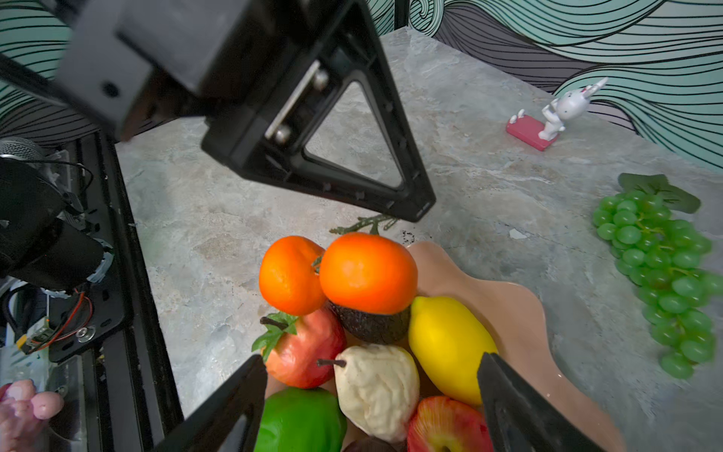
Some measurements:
Input: How far away along the pointing direction is the avocado at (375, 328) from the gripper fingertips?
Output: 7.8cm or so.
Input: Tell me the gap between the fingertips and the small orange at (367, 270).
Output: roughly 3.3cm
